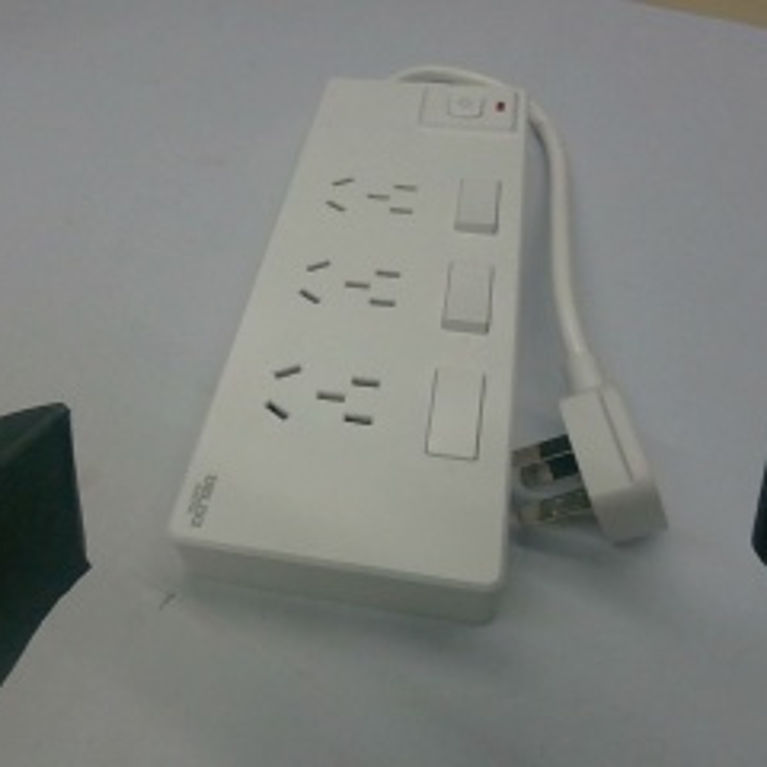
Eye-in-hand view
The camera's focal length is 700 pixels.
In reality, the power strip is 84 millimetres wide.
